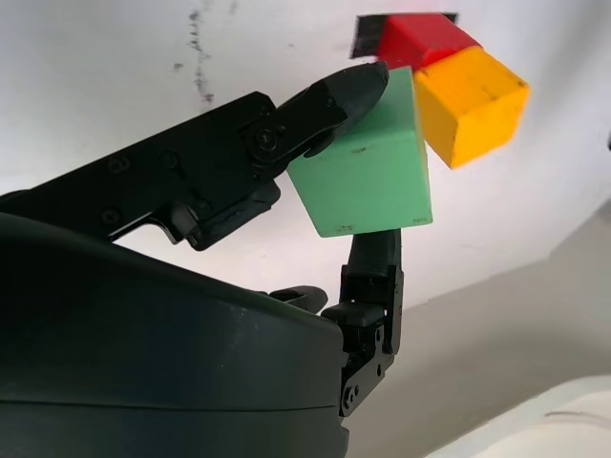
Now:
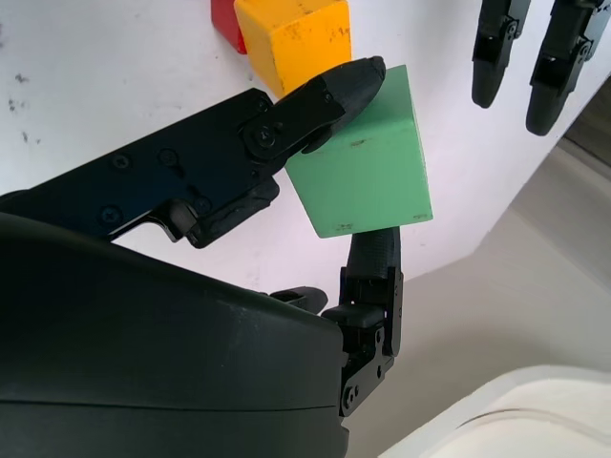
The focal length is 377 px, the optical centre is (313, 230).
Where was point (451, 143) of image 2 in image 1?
[554, 161]
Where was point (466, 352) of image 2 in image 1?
[531, 353]
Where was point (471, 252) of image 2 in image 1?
[547, 256]
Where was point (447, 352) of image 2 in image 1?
[511, 352]
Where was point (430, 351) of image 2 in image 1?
[493, 349]
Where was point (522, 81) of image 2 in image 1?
out of view
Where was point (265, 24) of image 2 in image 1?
[455, 109]
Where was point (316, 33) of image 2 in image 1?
[496, 115]
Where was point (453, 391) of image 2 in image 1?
[516, 391]
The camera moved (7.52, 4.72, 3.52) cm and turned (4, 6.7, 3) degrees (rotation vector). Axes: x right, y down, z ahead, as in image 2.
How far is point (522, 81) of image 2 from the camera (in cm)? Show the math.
In image 1: out of view, so can't triangulate
Estimated depth ≈ 50.7 cm
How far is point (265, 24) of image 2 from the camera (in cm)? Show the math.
In image 1: (455, 109)
Lens distortion: small
Corrected for the turn = (455, 109) rotated by (-4, -6.7, -3) degrees = (399, 135)
Parallax in x = 399 − 265 = 134 px
Pixels from centre = 399 − 313 = 86 px
Depth = (focal length × move right − pixels from centre × move ahead) ÷ parallax = (377 × 7.52 − 86 × 3.52) ÷ 134 = (2835.04 − 302.72) ÷ 134 = 2532.32 ÷ 134 = 18.9 cm
